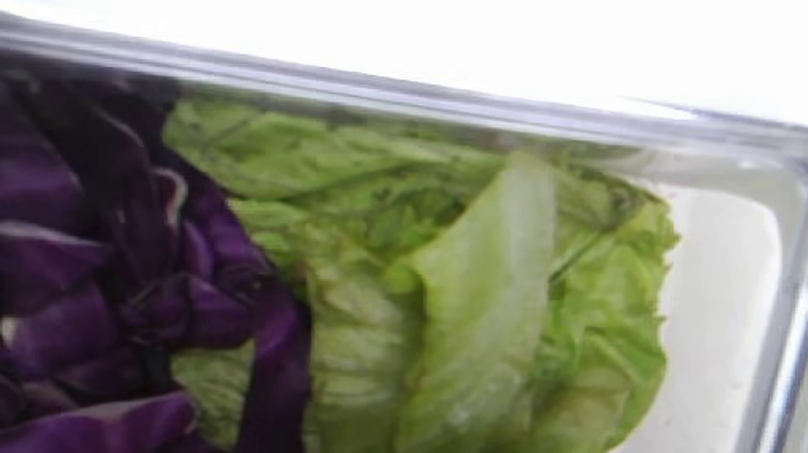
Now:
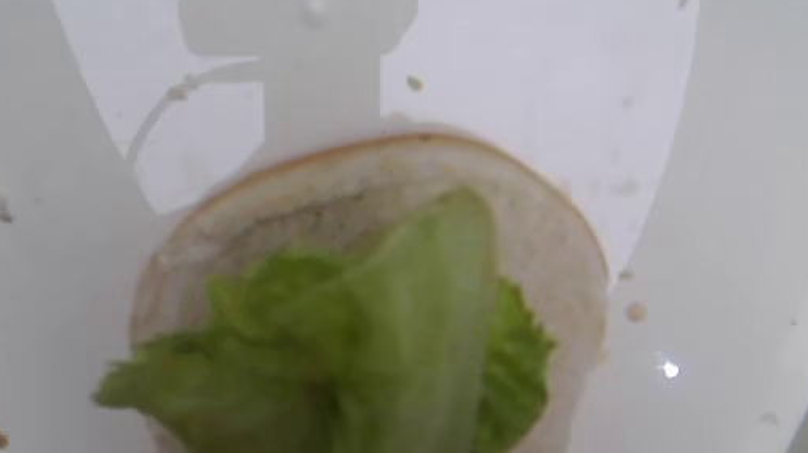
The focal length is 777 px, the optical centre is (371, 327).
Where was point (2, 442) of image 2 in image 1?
out of view
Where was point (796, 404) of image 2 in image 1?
out of view
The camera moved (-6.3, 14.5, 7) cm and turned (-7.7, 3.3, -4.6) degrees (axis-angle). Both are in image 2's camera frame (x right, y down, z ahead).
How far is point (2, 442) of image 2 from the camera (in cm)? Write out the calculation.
Same point in image 1: out of view, so can't triangulate
Depth by eye: about 15.5 cm
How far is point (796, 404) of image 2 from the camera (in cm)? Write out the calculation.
Same point in image 1: out of view, so can't triangulate
Depth by eye: about 16.3 cm
